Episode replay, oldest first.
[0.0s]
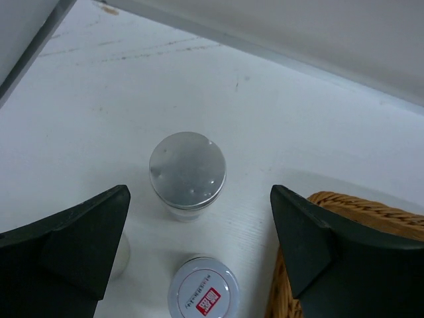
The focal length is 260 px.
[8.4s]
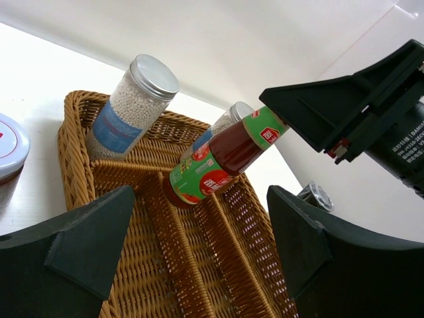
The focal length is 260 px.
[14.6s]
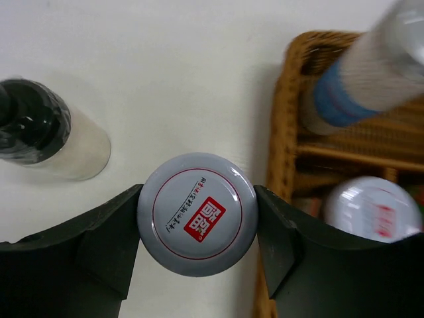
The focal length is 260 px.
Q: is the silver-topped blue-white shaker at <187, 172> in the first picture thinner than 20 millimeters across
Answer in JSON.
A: {"estimate": false}
